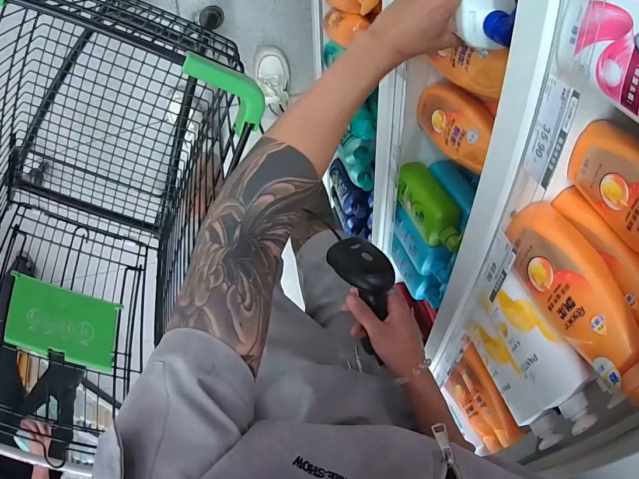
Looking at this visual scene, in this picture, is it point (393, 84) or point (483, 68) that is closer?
point (483, 68)

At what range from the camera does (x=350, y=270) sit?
43.9 cm

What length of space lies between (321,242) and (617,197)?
1.613 feet

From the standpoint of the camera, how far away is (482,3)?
288 mm

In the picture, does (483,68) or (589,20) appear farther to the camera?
(483,68)

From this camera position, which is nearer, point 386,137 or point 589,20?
point 589,20

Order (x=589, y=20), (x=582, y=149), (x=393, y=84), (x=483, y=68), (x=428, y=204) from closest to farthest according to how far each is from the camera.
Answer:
(x=589, y=20) < (x=582, y=149) < (x=483, y=68) < (x=393, y=84) < (x=428, y=204)

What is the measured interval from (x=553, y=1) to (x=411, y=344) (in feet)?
1.308

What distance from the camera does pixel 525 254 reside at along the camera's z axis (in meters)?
0.350

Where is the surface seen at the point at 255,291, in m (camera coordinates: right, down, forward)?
(-0.043, 0.035, 0.241)

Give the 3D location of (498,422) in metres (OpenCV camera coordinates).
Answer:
(0.283, 0.308, 0.485)

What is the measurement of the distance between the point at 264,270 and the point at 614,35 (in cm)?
31.0

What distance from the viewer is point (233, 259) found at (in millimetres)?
244

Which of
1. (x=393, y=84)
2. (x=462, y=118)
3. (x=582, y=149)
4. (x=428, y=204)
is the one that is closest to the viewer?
(x=582, y=149)

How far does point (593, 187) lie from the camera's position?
296 mm

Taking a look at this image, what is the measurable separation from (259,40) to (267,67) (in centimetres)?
8.4

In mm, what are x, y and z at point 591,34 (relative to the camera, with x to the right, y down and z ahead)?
(196, -147, 174)

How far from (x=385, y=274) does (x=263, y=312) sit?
0.724 ft

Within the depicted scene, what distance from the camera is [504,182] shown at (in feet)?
1.055

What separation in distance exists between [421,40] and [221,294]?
1.023ft

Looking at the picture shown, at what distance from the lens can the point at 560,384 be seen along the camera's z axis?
325 millimetres

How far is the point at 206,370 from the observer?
19.0 cm

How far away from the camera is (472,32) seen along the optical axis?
30.9 centimetres
